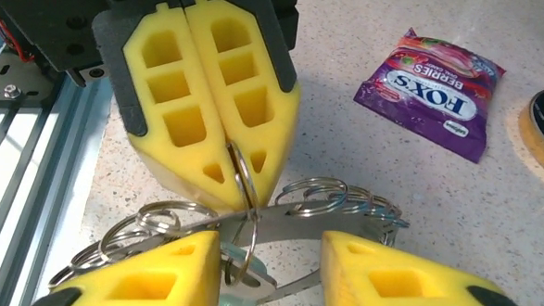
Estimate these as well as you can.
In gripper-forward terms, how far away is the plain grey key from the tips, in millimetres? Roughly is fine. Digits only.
5
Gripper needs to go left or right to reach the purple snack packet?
right
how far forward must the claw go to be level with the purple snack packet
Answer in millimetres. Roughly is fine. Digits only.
293
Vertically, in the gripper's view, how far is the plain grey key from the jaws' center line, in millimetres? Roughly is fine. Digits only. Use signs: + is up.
-19
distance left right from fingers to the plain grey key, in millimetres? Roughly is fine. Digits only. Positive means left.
4
